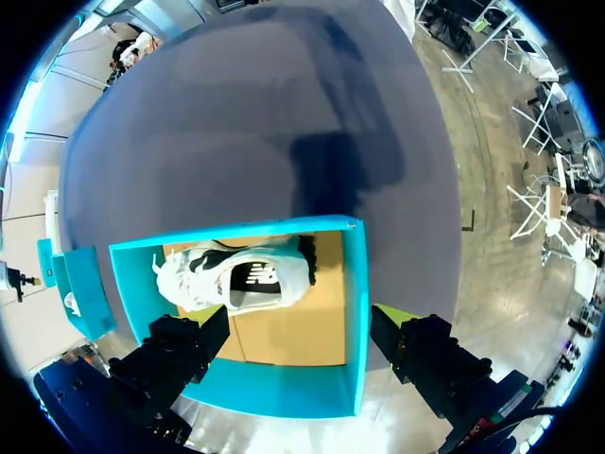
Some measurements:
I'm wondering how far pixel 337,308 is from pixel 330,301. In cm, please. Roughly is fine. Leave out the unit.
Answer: 2
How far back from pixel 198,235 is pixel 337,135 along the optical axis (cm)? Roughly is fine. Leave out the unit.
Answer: 11
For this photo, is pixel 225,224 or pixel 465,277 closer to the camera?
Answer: pixel 225,224
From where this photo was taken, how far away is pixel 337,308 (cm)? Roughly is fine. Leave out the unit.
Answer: 32
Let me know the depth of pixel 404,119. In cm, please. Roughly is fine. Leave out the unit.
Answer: 28
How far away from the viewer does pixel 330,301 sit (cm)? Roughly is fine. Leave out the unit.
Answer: 32
